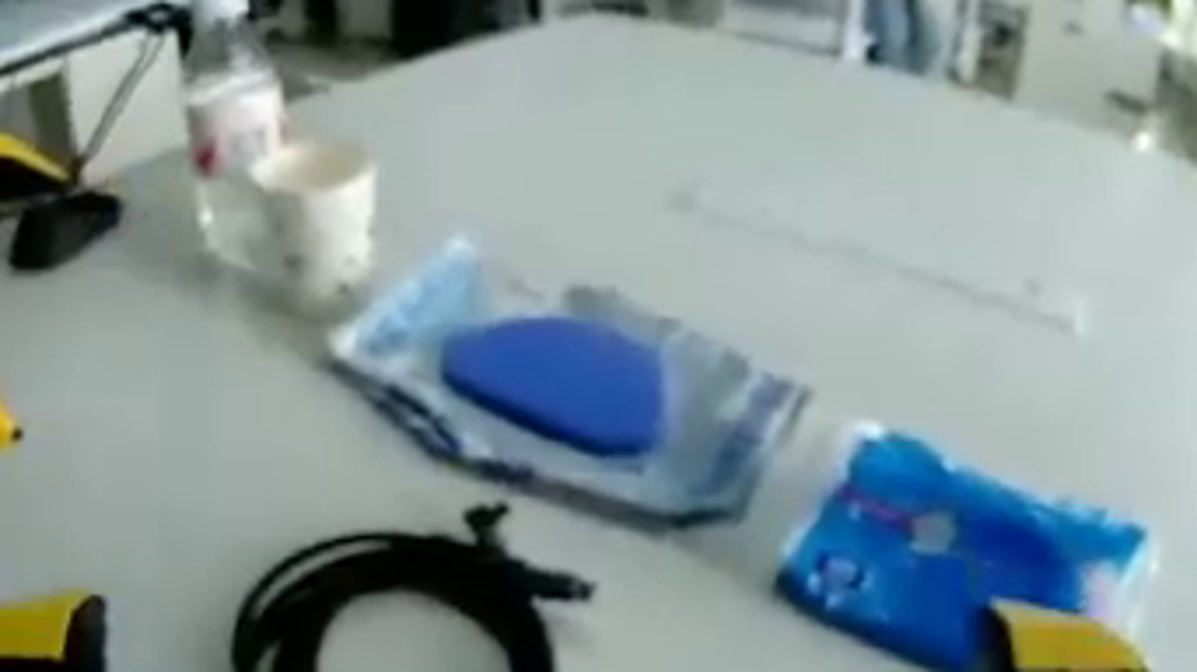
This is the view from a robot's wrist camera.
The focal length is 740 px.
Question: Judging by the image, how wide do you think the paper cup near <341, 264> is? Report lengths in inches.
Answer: Maybe 2.2 in.

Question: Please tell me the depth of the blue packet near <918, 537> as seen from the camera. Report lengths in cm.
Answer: The camera is 24.0 cm from the blue packet near <918, 537>.

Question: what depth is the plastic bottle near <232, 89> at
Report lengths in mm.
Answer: Around 385 mm.

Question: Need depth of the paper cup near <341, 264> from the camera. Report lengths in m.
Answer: Roughly 0.381 m.

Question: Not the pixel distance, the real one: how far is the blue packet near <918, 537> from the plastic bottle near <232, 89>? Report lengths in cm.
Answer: Looks like 40.1 cm.

